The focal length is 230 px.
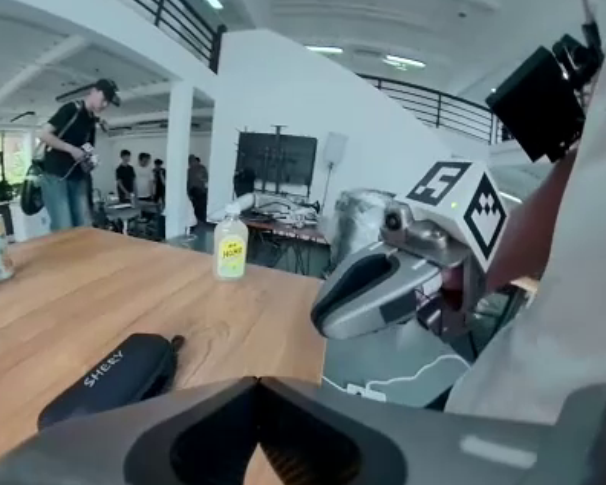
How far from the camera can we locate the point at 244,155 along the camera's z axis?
3.270m

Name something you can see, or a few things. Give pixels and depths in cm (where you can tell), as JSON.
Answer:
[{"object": "black glasses case", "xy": [109, 381]}, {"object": "yellow-labelled bottle", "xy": [233, 248], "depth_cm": 47.4}]

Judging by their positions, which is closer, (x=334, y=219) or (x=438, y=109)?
(x=334, y=219)

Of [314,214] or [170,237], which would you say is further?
[170,237]

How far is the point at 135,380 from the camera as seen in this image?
6.20 inches

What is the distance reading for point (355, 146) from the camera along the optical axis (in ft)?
10.763

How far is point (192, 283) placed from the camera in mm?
445

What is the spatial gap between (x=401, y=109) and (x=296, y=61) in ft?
5.536

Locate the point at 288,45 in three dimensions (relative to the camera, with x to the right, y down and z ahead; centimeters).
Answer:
(-7.6, -305.5, 304.3)

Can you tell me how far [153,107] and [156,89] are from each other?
62.3cm

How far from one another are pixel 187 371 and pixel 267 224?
1202mm

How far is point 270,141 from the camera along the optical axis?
322.9 cm

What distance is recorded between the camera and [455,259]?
183mm

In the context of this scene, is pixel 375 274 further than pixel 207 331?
No

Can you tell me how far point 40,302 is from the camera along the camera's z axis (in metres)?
0.235

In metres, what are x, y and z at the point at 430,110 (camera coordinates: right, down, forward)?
(2.498, -2.475, 4.033)

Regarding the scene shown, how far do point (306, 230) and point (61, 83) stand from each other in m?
4.114

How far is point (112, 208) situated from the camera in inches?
79.87
